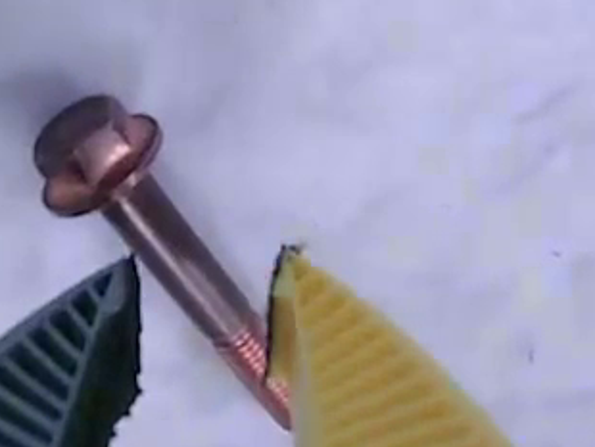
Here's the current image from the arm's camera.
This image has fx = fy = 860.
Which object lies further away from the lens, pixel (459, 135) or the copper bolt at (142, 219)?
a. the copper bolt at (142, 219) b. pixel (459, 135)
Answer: b.
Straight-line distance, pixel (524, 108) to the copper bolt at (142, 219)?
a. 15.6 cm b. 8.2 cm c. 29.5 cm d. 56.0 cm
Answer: b.
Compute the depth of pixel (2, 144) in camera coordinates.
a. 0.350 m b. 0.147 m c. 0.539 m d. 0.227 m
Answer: b.
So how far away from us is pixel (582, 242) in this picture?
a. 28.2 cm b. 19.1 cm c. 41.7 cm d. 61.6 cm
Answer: b.
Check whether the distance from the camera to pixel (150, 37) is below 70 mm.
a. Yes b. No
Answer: b.
